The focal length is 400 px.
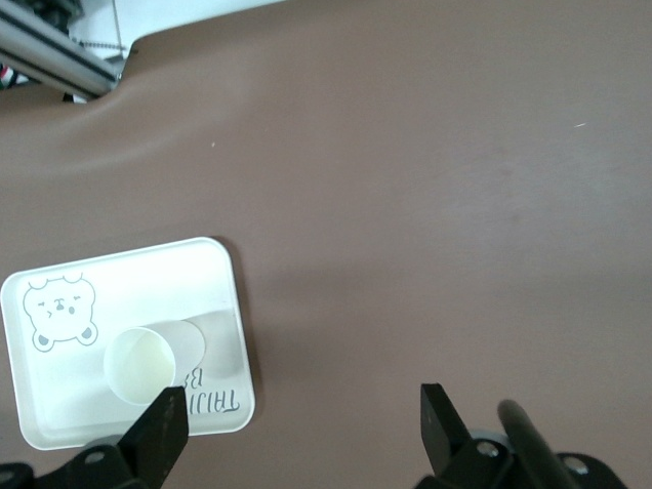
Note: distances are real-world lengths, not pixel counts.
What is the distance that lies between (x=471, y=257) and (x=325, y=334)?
0.173 m

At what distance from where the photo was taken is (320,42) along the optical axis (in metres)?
0.430

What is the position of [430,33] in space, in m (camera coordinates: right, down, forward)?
(0.108, -0.219, 0.409)

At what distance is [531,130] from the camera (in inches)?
15.45

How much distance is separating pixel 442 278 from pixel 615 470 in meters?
0.247

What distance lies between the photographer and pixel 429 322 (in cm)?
41.2

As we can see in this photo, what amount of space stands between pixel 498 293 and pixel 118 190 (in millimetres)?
446

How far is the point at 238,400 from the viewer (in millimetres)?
448

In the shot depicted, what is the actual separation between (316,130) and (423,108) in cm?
11.6

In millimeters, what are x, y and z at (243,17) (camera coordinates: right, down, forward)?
(-93, -255, 446)

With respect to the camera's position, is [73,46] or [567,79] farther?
[73,46]

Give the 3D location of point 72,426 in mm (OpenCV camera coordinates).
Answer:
(-316, 227, 491)

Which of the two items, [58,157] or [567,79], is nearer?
[567,79]

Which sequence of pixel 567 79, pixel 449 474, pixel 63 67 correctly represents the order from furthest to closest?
1. pixel 63 67
2. pixel 567 79
3. pixel 449 474

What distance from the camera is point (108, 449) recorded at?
107 mm

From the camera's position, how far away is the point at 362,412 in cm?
42.4

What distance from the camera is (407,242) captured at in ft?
1.362

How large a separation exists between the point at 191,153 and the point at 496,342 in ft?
1.288

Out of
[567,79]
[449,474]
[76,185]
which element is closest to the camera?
[449,474]

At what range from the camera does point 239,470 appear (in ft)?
1.477

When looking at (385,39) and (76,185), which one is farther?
(76,185)

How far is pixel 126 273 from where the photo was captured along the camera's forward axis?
0.473 m

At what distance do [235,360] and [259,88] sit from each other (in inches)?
12.07
